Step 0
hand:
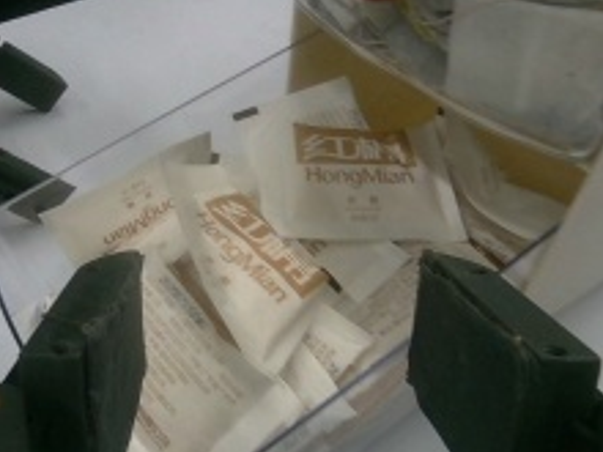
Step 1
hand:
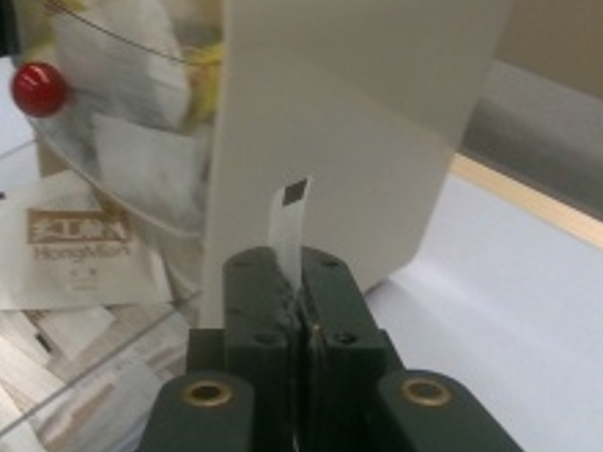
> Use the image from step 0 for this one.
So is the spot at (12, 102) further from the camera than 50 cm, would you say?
no
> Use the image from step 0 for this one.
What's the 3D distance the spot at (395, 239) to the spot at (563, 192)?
Around 5.2 cm.
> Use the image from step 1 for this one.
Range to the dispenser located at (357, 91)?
It's 19.9 cm away.
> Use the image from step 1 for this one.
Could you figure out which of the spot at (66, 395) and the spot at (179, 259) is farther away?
My answer is the spot at (179, 259).
